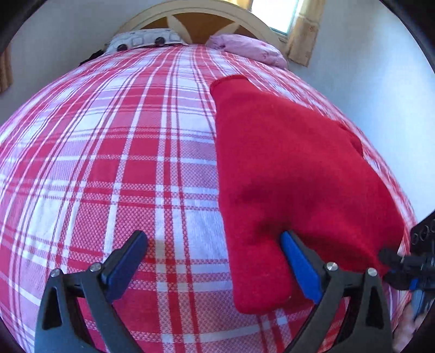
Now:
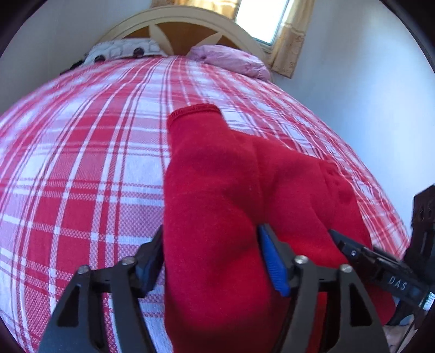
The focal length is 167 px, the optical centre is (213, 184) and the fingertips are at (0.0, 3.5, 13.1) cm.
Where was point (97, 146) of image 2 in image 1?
[151, 107]
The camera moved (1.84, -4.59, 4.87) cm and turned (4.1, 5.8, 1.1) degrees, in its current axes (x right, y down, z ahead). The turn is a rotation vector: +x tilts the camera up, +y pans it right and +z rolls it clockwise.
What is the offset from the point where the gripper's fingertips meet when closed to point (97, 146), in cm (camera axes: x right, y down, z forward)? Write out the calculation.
In image 1: (151, 107)
Lens distortion: too large to triangulate
Estimated depth ≈ 13.6 cm
Right of the camera ≈ -11.9 cm
Down from the camera ≈ -3.9 cm
Offset = (right, down, depth) − fingertips = (-11.9, -3.9, 13.6) − (0.0, 3.5, 13.1) = (-11.9, -7.4, 0.5) cm
Between the fingers? no
